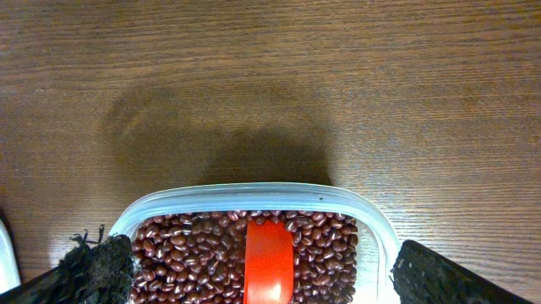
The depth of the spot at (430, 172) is 8 inches.
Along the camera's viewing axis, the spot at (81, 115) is 8 inches out.
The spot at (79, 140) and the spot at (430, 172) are 11 inches apart.
